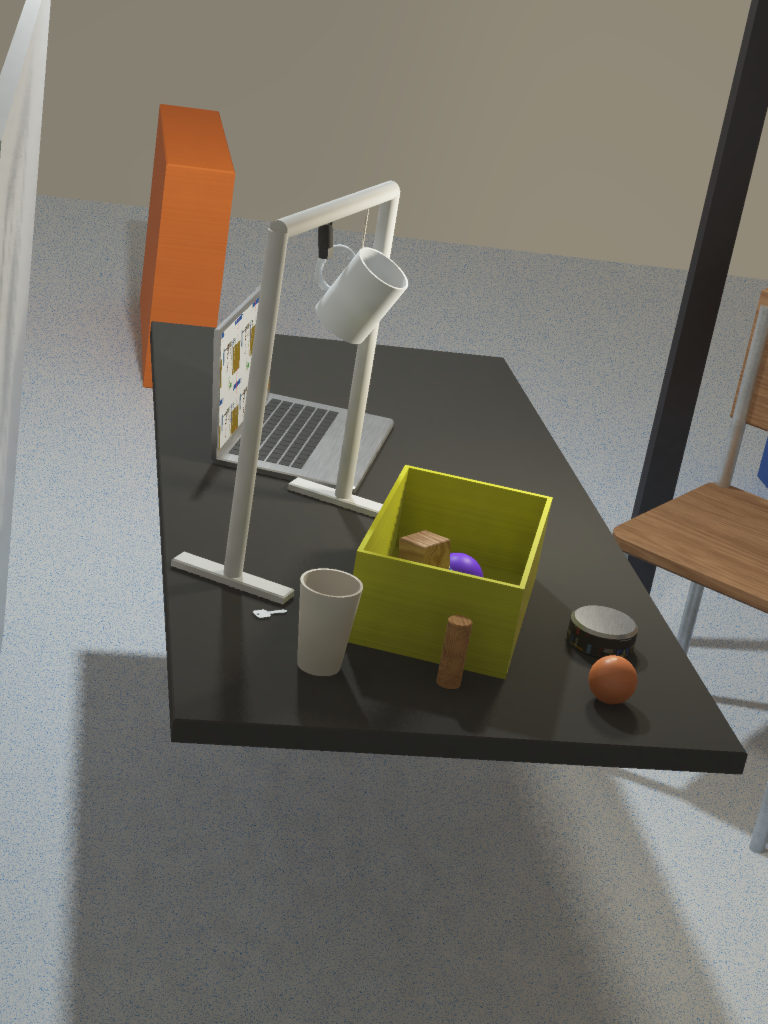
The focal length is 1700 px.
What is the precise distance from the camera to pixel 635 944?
8.711 feet

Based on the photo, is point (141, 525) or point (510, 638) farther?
point (141, 525)

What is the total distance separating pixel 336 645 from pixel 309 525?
421mm

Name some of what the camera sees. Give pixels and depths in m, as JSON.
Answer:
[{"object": "cylinder", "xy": [454, 652], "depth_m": 1.944}, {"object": "cube", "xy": [426, 549], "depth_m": 2.004}]

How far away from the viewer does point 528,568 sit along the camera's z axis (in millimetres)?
2016

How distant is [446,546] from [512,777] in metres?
1.124

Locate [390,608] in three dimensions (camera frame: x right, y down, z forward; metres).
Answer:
(0.008, 0.114, 2.005)

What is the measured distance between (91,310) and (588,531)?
297.9cm

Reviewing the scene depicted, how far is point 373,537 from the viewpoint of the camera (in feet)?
6.752

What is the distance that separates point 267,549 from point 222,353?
34.2cm

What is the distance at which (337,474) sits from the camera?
247.9cm

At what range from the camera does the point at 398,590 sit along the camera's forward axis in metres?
1.994

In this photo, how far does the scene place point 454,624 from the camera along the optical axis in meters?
1.933

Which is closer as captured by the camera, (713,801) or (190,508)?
(190,508)

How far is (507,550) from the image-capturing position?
89.29 inches

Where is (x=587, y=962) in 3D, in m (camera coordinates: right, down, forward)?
(0.311, 0.688, 2.595)

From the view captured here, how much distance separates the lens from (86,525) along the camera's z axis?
373.8 cm

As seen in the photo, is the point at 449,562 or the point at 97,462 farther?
the point at 97,462
